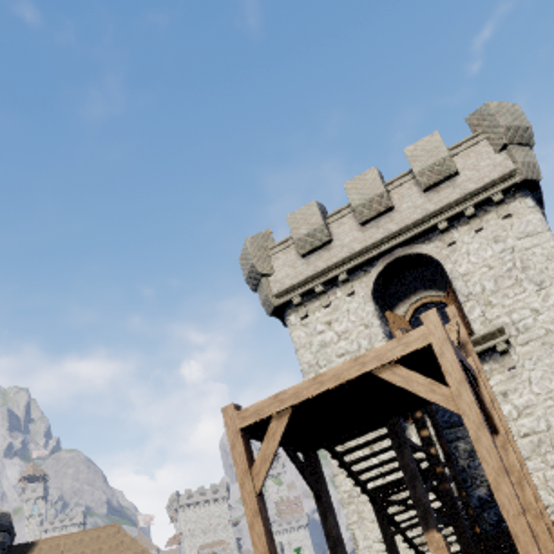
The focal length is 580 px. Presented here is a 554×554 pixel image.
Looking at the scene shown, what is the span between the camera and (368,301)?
2103 cm

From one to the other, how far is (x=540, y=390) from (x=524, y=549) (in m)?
11.0

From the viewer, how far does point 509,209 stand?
19820 mm

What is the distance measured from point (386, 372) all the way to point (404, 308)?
504 inches

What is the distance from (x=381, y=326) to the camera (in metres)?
20.3

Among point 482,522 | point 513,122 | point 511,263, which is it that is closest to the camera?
point 482,522

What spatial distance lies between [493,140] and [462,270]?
183 inches

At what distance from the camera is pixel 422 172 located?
68.7 feet

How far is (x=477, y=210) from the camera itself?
20.4m

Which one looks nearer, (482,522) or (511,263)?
(482,522)

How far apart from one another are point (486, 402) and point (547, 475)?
7.25 meters

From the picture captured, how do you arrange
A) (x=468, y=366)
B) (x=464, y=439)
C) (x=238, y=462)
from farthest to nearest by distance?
(x=464, y=439), (x=468, y=366), (x=238, y=462)

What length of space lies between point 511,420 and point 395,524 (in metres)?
5.67

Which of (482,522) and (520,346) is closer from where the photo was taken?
(482,522)

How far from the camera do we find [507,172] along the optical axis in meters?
19.8

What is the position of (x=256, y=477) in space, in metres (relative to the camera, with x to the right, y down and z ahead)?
(-0.33, 3.42, 9.47)

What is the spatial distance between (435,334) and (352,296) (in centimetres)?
1266

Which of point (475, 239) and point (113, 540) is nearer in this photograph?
point (475, 239)

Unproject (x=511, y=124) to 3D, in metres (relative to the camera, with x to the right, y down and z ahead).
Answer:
(8.07, -5.09, 20.23)

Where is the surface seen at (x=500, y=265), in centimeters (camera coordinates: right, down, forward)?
(752, -30, 1920)

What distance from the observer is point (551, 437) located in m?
16.4

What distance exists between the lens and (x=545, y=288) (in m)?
18.2

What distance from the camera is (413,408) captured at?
1155cm
